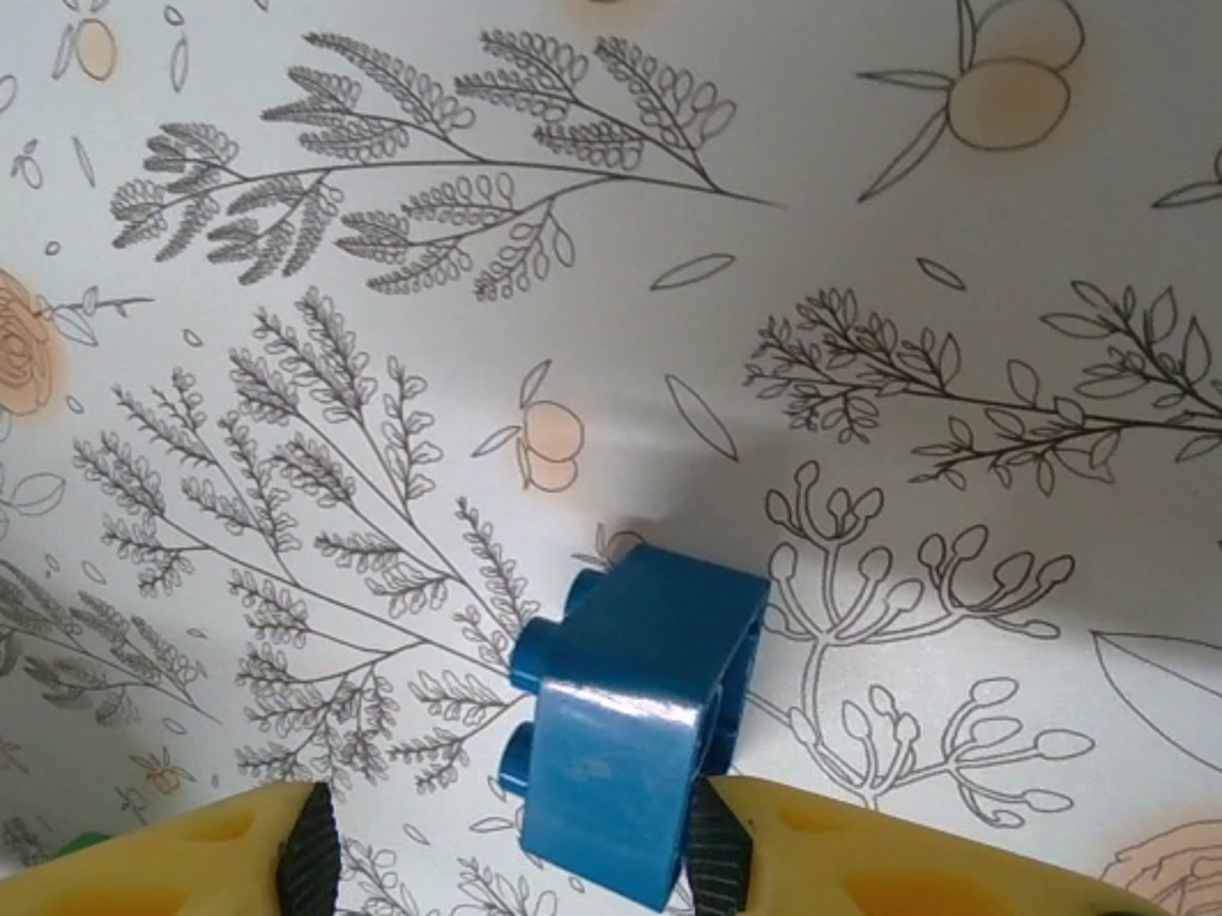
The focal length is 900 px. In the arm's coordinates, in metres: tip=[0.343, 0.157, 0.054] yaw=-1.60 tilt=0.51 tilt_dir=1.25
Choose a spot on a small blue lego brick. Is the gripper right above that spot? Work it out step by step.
Small blue lego brick: pixel (638, 680)
Going straight down, the gripper lands at: (564, 757)
Gap right in the picture ≈ 0.008 m
Gap up in the picture ≈ 0.011 m
Picture right, in the arm's axes = (cos(yaw), sin(yaw)) = (cos(-1.60), sin(-1.60)) = (-0.029, -1.000)
Picture up, in the arm's axes = (-sin(yaw), cos(yaw)) = (1.000, -0.029)
Move = gap right * picture right + gap up * picture up = 0.008 * (-0.029, -1.000) + 0.011 * (1.000, -0.029) = (0.011, -0.008) m
Target = tip + move = (0.343, 0.157) + (0.011, -0.008) = (0.354, 0.149) m
Length of the move = sqrt(0.011^2 + (-0.008)^2) = 0.014 m
Lined up (within 0.02 m)? 0.014 < 0.02, so yes
